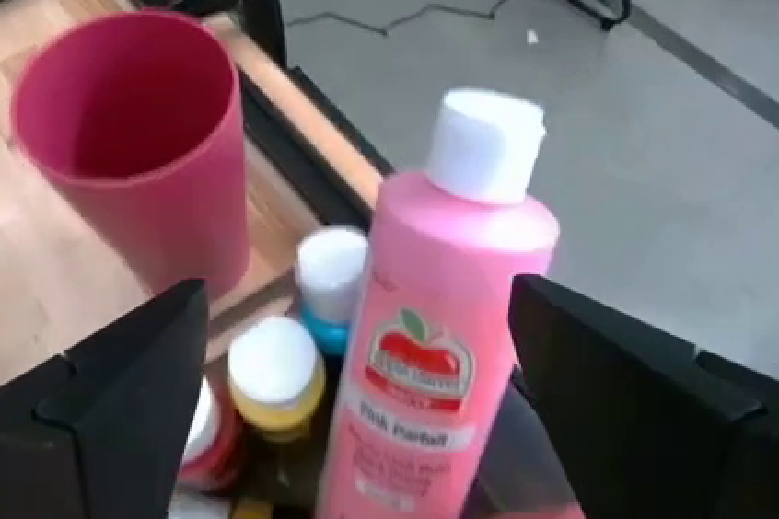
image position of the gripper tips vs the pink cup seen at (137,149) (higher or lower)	lower
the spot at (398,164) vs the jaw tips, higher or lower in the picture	higher
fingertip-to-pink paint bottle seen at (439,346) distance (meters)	0.057
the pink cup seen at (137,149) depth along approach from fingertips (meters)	0.150
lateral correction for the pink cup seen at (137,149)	left
